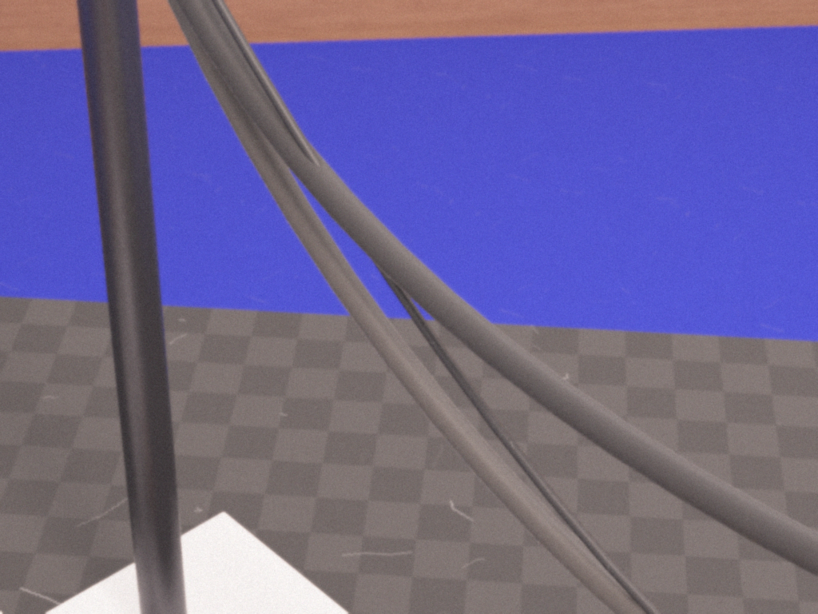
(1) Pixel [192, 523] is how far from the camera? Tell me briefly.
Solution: Close to 817 mm.
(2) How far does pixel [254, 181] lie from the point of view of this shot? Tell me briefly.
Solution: Looks like 2800 mm.
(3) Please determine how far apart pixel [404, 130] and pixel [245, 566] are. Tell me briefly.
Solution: Straight line: 2187 mm.
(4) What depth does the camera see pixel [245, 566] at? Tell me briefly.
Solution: Looks like 774 mm.
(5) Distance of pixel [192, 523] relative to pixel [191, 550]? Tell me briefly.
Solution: Close to 37 mm.
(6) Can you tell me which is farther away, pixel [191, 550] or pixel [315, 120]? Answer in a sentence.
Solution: That would be pixel [315, 120].
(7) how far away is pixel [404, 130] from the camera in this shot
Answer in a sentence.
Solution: Its depth is about 2925 mm.
